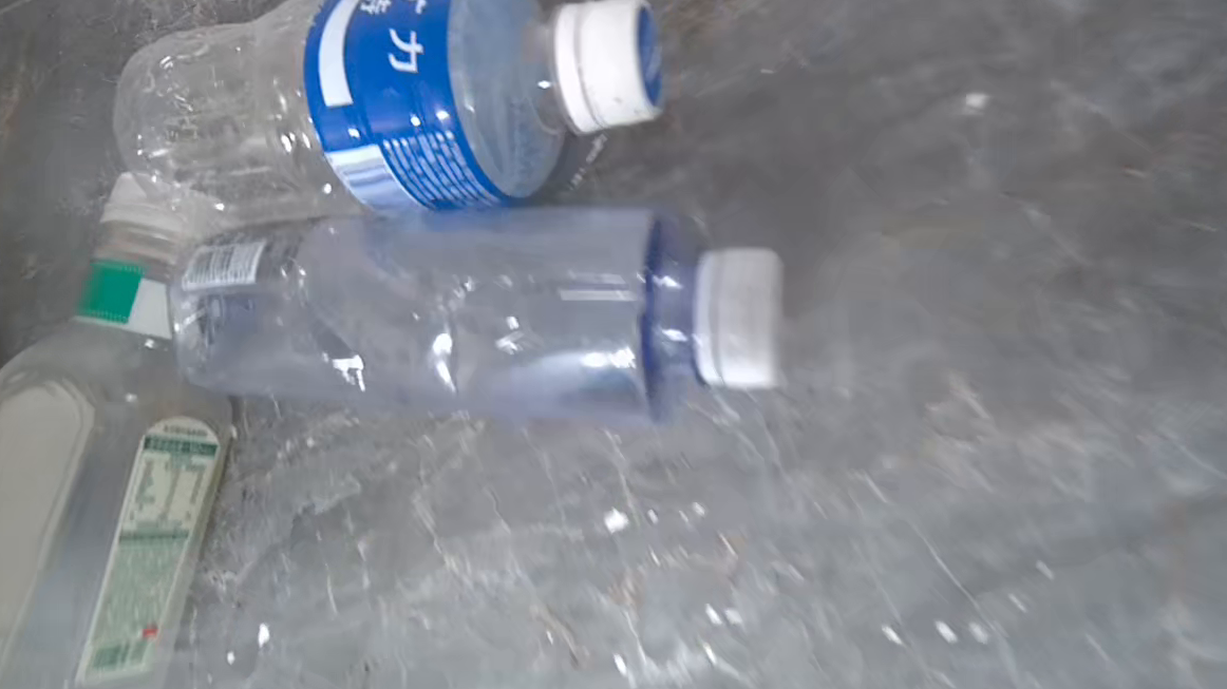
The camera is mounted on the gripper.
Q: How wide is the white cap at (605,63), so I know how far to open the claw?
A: Best guess: 2.7 centimetres.
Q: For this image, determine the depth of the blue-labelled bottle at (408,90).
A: The camera is 17.9 centimetres from the blue-labelled bottle at (408,90).
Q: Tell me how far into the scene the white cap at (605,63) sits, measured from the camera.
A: Somewhere near 18.0 centimetres.
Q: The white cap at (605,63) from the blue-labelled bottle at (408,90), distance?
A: About 5.0 centimetres.
